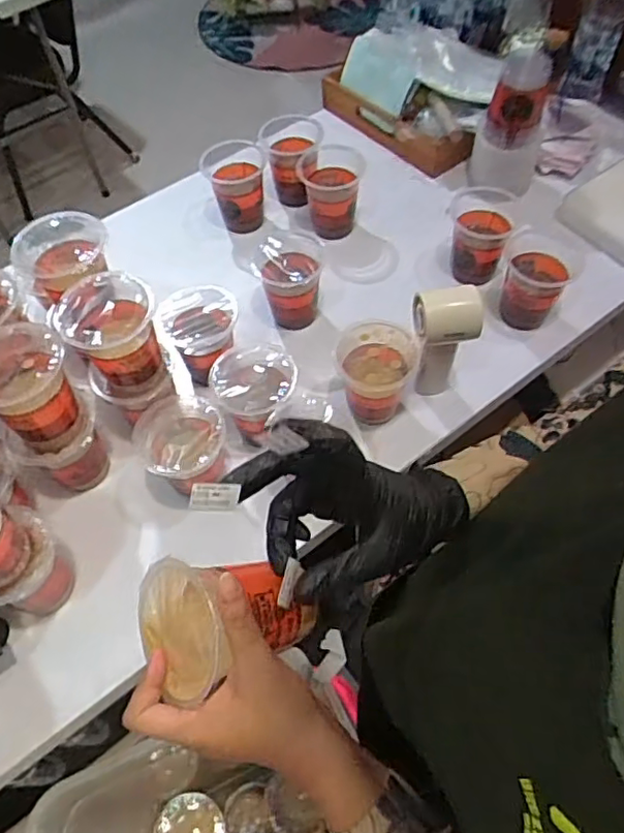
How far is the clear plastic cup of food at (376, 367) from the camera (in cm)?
70.3
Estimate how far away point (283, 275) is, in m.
0.730
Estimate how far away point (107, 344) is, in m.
0.571
